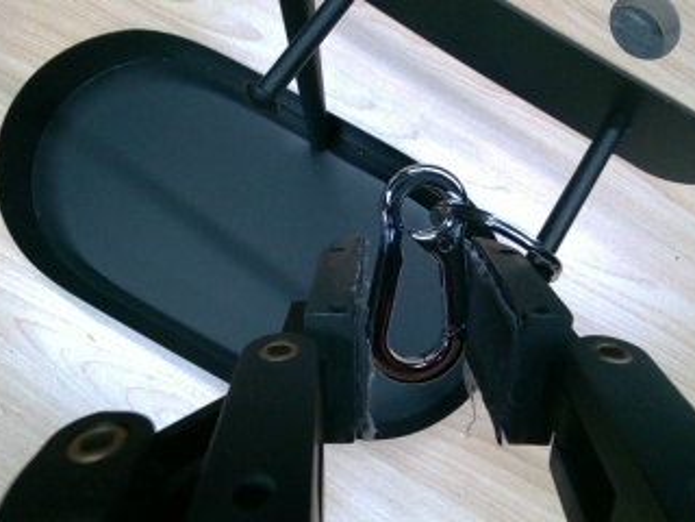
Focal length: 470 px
More than 20 centimeters between the camera and point [187, 288]? -> yes
what depth is the silver carabiner at
Reply in plain English. It may not be in the frame, in which case answer "absent". -> The silver carabiner appears at a camera distance of 28.1 centimeters.
Range to point [652, 57]? Reply in plain English. -> In camera coordinates, point [652, 57] has a depth of 29.9 centimeters.
Find any tray and give the pixel. It may not be in the frame, in which case answer "absent". -> [159, 183]
